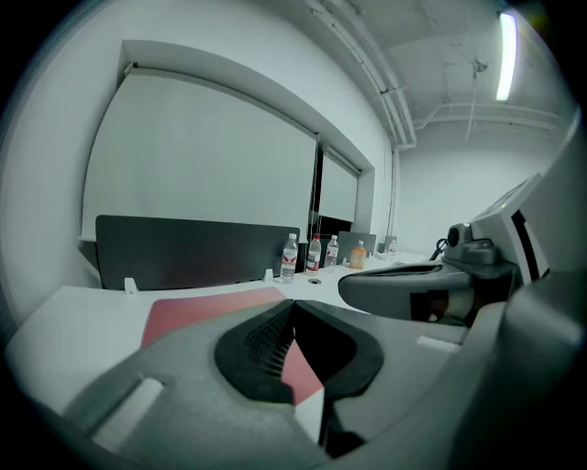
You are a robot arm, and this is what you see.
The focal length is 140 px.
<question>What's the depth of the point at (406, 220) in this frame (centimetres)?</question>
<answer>about 213.6 cm</answer>
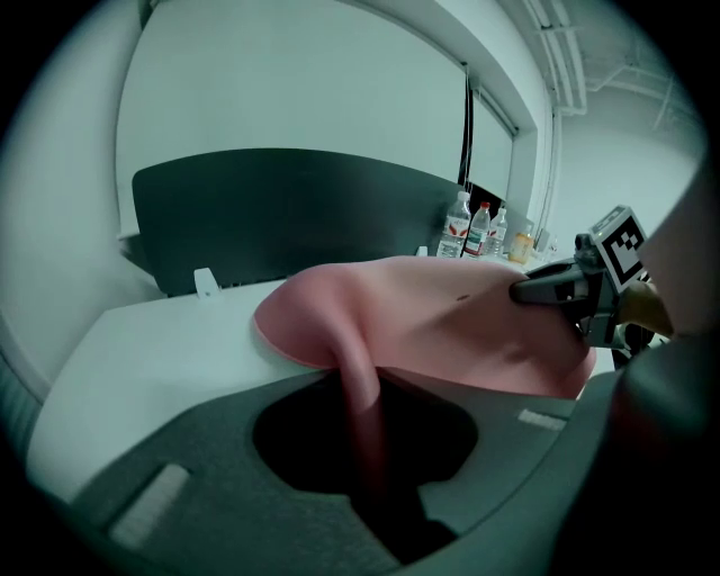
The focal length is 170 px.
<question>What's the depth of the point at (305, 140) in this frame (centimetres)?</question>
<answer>about 36.5 cm</answer>
